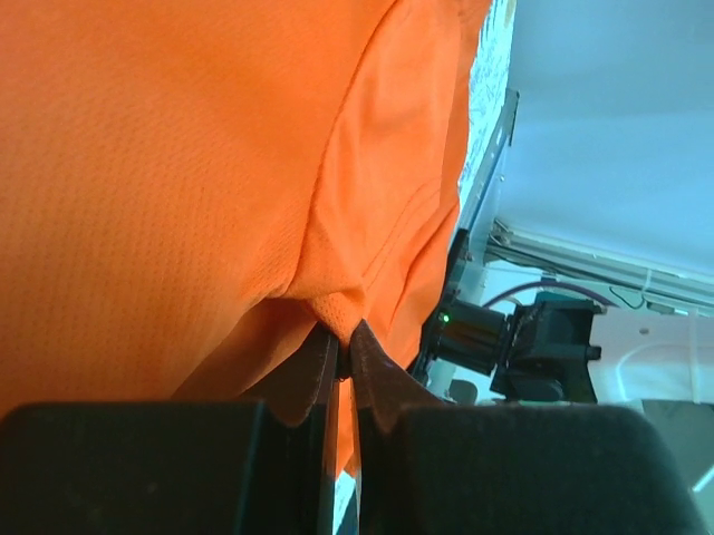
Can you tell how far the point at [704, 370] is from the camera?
The camera is 302mm from the point at [704, 370].
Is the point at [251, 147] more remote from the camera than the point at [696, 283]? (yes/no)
no
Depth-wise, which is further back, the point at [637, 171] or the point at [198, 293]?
Probably the point at [637, 171].
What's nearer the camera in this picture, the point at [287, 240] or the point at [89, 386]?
The point at [89, 386] is closest.
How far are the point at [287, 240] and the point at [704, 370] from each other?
approx 337mm
